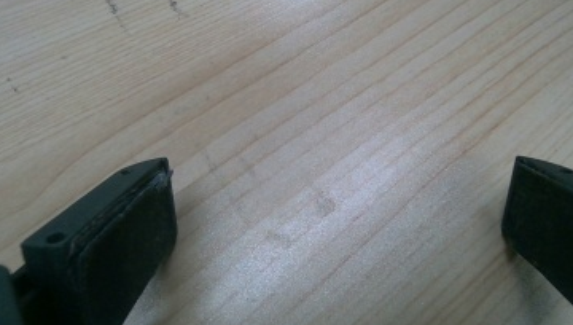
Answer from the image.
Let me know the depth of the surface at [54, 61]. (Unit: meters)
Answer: approx. 0.133 m
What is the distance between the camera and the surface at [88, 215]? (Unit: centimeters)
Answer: approx. 6.3 cm
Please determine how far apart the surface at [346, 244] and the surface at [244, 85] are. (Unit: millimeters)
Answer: approx. 65 mm
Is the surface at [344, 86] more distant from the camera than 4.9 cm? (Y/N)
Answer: Y
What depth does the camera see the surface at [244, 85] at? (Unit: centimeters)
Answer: approx. 12.3 cm
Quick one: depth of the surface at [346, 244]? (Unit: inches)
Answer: approx. 3.9 in
